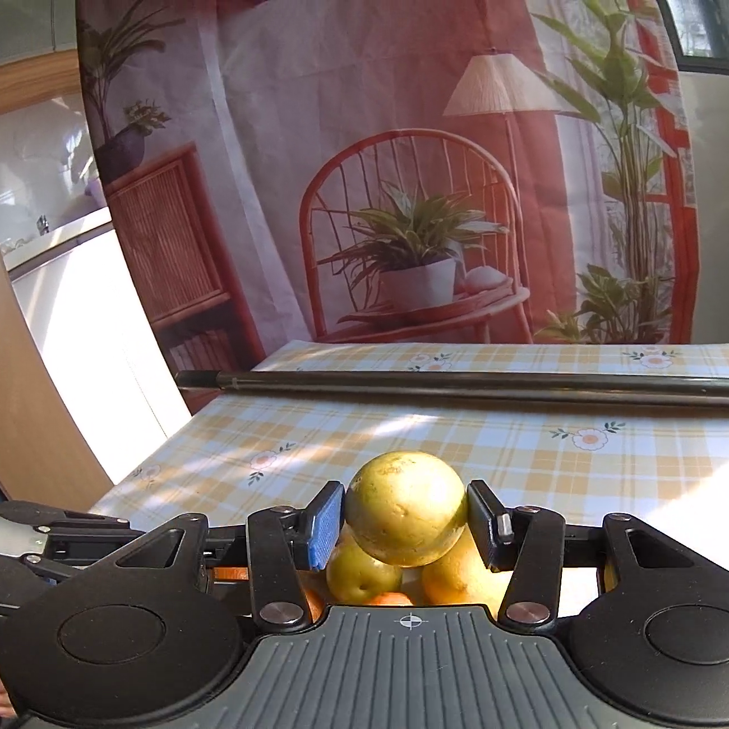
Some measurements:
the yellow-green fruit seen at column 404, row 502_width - 3.9 centimeters.
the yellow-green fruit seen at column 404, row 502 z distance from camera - 12.5 centimeters.
